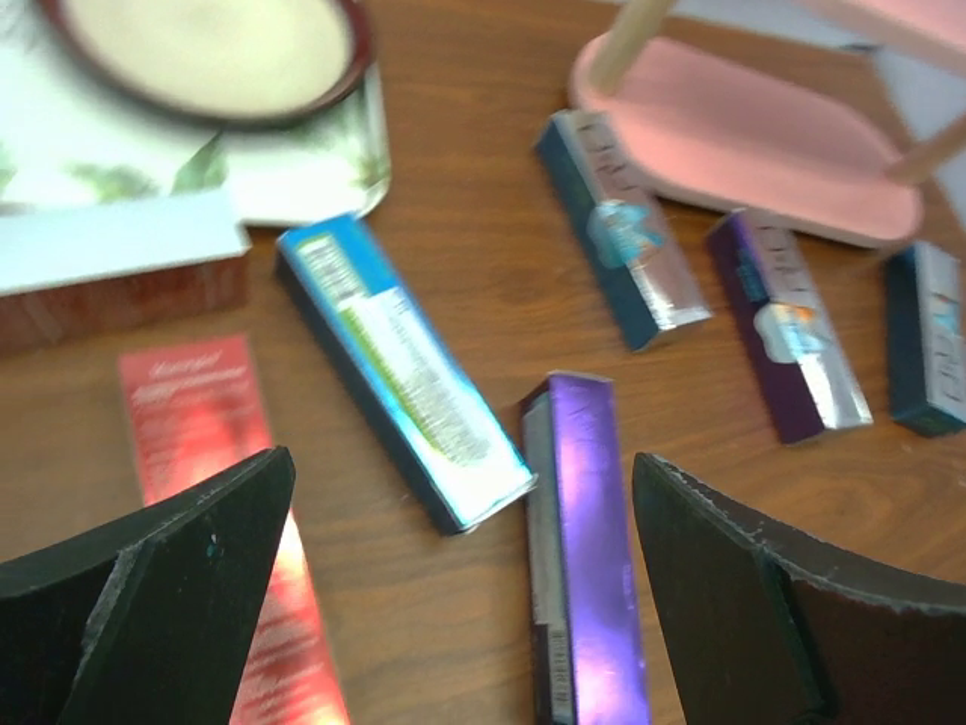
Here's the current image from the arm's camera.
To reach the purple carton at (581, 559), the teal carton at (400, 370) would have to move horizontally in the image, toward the right.
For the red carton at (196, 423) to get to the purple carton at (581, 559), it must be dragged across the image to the right.
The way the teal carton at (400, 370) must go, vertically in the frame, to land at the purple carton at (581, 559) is down.
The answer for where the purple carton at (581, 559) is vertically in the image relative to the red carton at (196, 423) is down.
